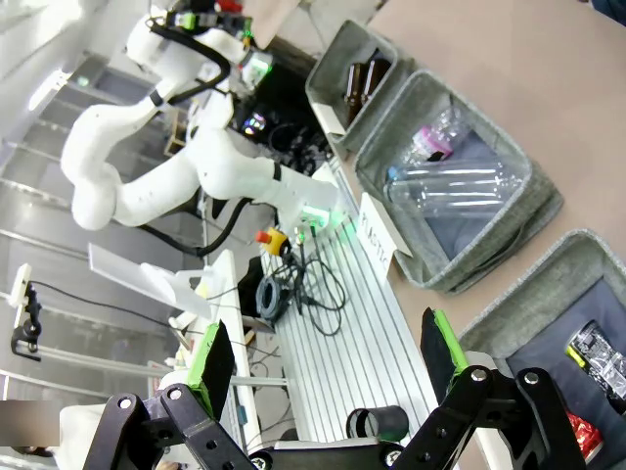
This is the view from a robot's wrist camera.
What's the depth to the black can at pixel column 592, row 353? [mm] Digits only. 282
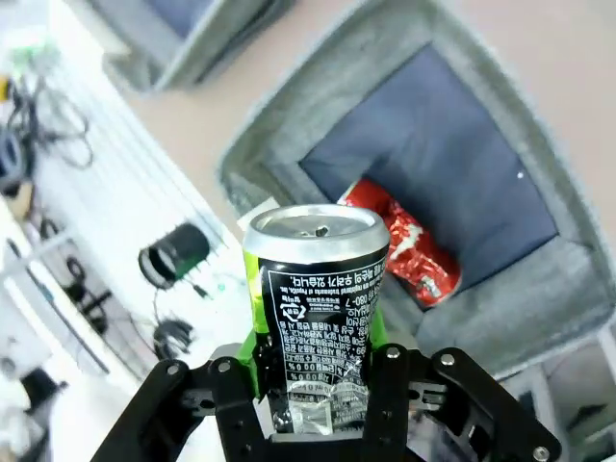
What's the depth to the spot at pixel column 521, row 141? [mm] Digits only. 238
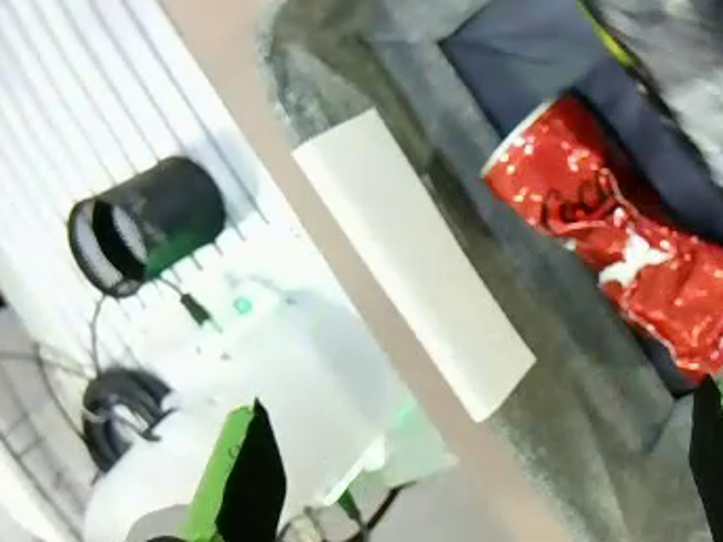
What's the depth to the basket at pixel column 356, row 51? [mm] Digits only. 306
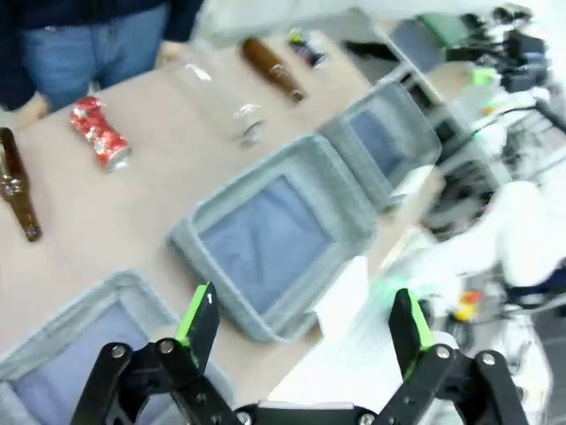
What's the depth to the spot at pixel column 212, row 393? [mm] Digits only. 80
